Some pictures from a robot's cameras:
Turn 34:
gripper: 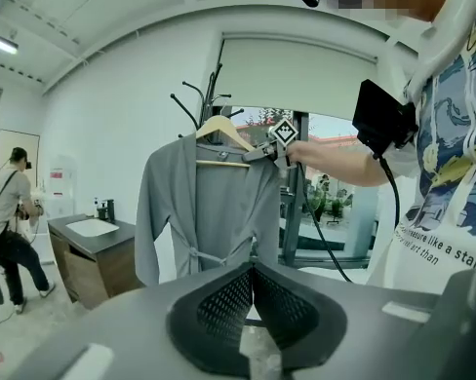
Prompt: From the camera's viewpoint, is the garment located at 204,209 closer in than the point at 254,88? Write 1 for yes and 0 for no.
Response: 1

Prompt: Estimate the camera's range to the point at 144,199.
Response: The distance from the camera to the point at 144,199 is 0.45 meters.

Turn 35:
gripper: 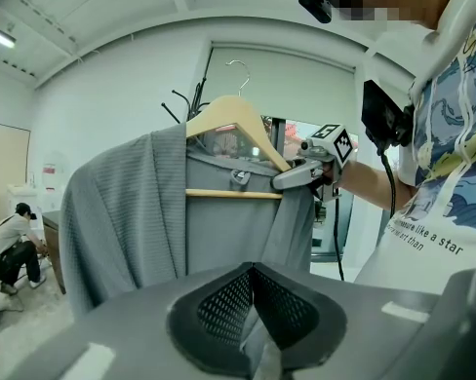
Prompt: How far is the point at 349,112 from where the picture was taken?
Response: Seen from the camera, the point at 349,112 lies at a depth of 1.12 meters.

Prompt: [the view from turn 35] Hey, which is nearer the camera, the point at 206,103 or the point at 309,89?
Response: Between the point at 206,103 and the point at 309,89, the one more in the foreground is the point at 206,103.

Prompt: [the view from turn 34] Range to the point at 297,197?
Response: The camera's distance to the point at 297,197 comes out to 1.06 meters.

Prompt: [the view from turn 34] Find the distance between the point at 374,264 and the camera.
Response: Relative to the camera, the point at 374,264 sits at a depth of 0.86 meters.

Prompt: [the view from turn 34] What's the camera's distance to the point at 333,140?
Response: The point at 333,140 is at a depth of 1.06 meters.

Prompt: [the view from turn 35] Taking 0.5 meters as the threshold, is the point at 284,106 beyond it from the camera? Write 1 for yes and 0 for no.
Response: 1

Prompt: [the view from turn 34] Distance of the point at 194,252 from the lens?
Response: The distance between the lens and the point at 194,252 is 0.48 meters.

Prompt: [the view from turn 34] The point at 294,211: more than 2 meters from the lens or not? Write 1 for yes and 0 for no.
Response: 0

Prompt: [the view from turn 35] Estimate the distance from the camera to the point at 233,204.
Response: The photo places the point at 233,204 at a depth of 0.26 meters.

